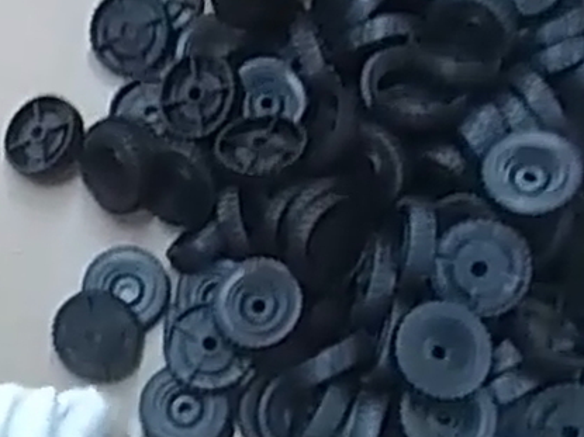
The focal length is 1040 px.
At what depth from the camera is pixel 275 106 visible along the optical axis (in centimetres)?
53.9

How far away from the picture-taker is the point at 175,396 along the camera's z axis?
1.662ft

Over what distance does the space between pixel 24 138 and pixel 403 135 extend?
196 mm

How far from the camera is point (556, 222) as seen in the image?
482mm

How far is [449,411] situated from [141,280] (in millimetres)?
173

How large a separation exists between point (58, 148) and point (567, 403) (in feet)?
0.924

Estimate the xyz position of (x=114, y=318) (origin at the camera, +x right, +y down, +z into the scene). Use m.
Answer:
(-0.089, 0.050, 0.513)

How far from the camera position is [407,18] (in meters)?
0.532

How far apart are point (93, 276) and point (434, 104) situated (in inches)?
7.35

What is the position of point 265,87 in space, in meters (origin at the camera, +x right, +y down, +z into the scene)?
(-0.014, -0.067, 0.541)

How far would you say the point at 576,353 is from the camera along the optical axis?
48.1 cm

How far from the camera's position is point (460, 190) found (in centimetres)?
50.0

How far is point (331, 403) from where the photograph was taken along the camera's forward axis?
474mm

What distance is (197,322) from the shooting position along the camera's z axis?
0.499 metres

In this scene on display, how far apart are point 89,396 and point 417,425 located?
0.474 feet

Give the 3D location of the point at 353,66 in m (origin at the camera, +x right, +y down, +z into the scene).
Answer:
(0.030, -0.075, 0.531)

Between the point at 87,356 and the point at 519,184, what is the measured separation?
224 millimetres

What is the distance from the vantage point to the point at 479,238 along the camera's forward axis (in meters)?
0.478
